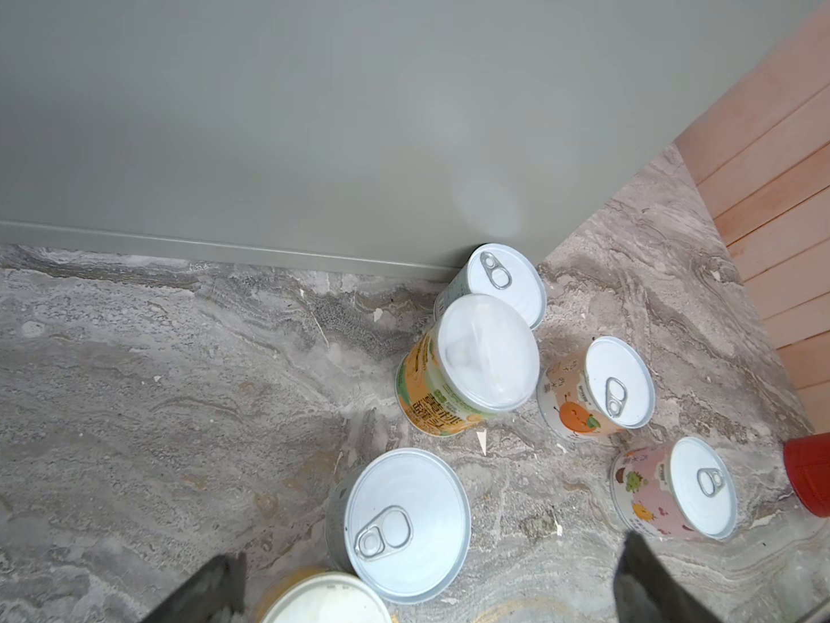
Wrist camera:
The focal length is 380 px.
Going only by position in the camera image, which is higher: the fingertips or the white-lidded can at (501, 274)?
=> the white-lidded can at (501, 274)
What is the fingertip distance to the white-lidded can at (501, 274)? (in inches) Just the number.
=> 9.9
